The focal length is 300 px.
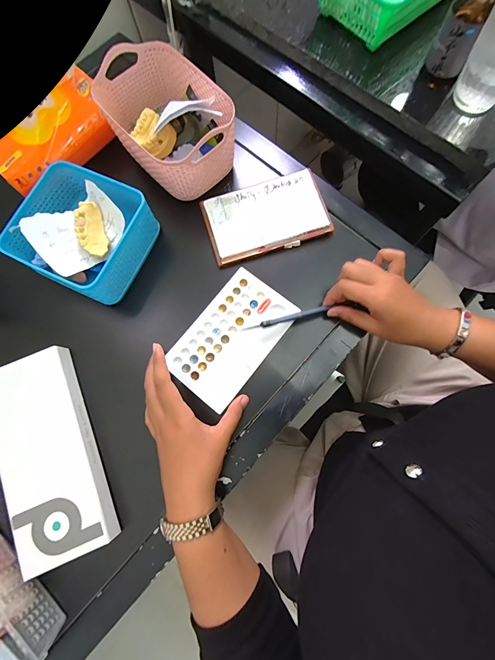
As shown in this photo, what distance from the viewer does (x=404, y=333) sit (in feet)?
1.05

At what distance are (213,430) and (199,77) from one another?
41.0 cm

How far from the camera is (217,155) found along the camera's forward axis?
13.91 inches

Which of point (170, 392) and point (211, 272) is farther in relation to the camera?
point (211, 272)

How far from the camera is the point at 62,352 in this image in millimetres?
350

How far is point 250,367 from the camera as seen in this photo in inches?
13.76

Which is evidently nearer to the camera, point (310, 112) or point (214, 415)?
point (214, 415)

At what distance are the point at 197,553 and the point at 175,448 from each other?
89 mm

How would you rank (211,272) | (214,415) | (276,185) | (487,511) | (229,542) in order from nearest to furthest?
(487,511)
(229,542)
(214,415)
(276,185)
(211,272)

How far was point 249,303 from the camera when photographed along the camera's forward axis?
36.3 cm

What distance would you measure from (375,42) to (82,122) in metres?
0.37

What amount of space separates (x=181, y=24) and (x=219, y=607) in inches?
28.00

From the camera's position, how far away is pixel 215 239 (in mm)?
377

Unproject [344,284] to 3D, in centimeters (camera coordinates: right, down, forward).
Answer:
(10.4, -4.9, 32.1)

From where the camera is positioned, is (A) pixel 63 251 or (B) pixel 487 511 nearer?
(B) pixel 487 511

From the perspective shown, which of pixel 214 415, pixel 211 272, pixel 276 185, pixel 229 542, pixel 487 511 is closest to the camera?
pixel 487 511

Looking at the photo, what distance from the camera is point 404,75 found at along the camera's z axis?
1.159ft

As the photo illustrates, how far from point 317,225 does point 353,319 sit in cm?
12.8

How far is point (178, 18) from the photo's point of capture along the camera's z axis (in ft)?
1.42

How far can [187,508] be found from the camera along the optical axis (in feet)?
0.89

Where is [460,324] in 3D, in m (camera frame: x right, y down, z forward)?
(0.219, -0.006, 0.306)

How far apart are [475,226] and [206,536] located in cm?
71.0

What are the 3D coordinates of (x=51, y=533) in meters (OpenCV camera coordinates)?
(-0.196, 0.204, 0.298)
